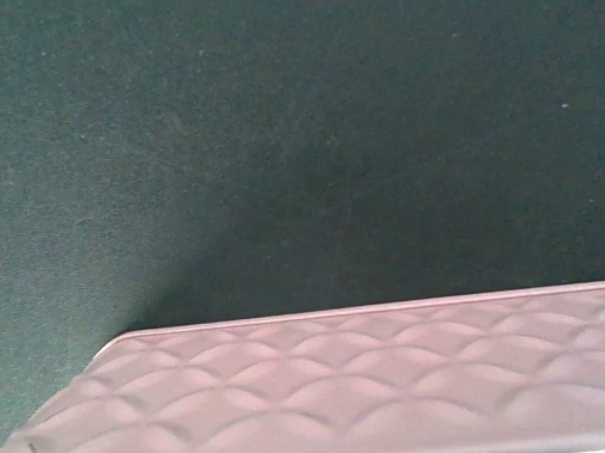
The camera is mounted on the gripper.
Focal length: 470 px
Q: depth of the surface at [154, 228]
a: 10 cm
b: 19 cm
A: a
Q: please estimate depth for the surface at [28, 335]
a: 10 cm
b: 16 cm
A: a
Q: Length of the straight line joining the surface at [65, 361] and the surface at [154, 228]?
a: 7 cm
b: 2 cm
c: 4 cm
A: c
